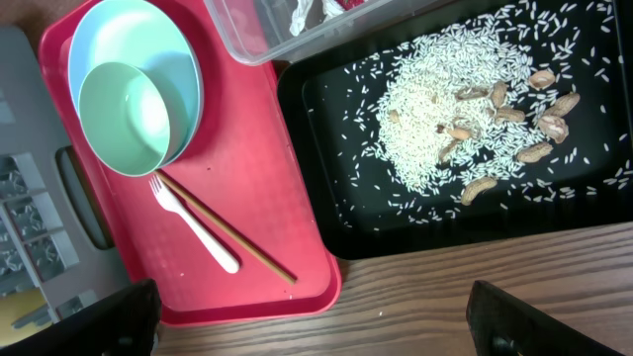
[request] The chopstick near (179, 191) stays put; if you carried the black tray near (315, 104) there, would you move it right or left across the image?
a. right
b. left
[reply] b.
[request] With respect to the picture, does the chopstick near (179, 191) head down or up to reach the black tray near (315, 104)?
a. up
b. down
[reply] a.
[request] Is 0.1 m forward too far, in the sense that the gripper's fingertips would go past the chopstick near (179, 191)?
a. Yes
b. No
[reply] b.
